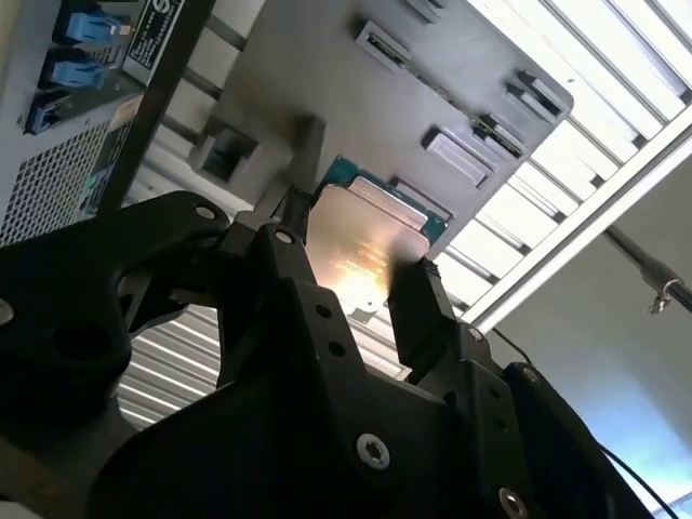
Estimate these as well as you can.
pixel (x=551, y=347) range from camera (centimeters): 156.8
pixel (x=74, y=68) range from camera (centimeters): 17.3
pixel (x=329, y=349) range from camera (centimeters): 7.7
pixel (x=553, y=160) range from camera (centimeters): 34.1
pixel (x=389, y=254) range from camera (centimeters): 14.4
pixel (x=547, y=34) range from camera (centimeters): 29.6
